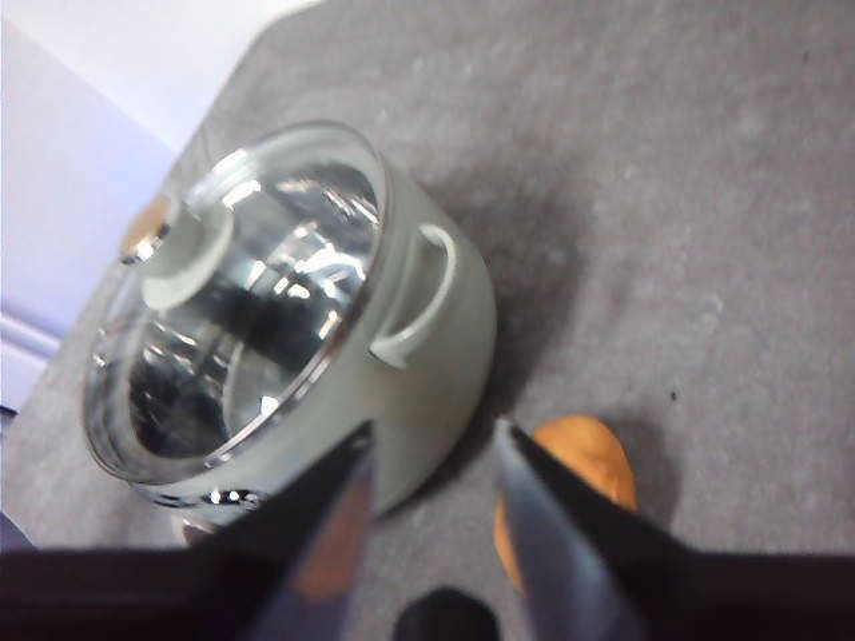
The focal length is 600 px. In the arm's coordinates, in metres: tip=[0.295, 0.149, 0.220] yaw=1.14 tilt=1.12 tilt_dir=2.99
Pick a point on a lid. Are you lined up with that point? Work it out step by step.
Lid: pixel (235, 303)
Where the gripper would land if lowered straight down: (662, 626)
Error right in the picture ≈ -0.243 m
Error up in the picture ≈ 0.229 m
Picture right, in the arm's axes = (cos(yaw), sin(yaw)) = (cos(1.14), sin(1.14)) = (0.418, 0.909)
Picture up, in the arm's axes = (-sin(yaw), cos(yaw)) = (-0.909, 0.418)
Move = error right * picture right + error up * picture up = -0.243 * (0.418, 0.909) + 0.229 * (-0.909, 0.418) = (-0.310, -0.125) m
Target = tip + move = (0.295, 0.149) + (-0.310, -0.125) = (-0.015, 0.024) m
Distance to move = sqrt((-0.310)^2 + (-0.125)^2) = 0.334 m
Lined up (within 0.02 m)? 0.334 >= 0.02, so no
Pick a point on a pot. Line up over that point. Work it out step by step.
Pot: pixel (301, 301)
Where the gripper would land if lowered straight down: (662, 626)
Error right in the picture ≈ -0.202 m
Error up in the picture ≈ 0.234 m
Picture right, in the arm's axes = (cos(yaw), sin(yaw)) = (cos(1.14), sin(1.14)) = (0.418, 0.909)
Picture up, in the arm's axes = (-sin(yaw), cos(yaw)) = (-0.909, 0.418)
Move = error right * picture right + error up * picture up = -0.202 * (0.418, 0.909) + 0.234 * (-0.909, 0.418) = (-0.297, -0.086) m
Target = tip + move = (0.295, 0.149) + (-0.297, -0.086) = (-0.002, 0.063) m
Distance to move = sqrt((-0.297)^2 + (-0.086)^2) = 0.309 m
Lined up to begin with (within 0.02 m)? 0.309 >= 0.02, so no
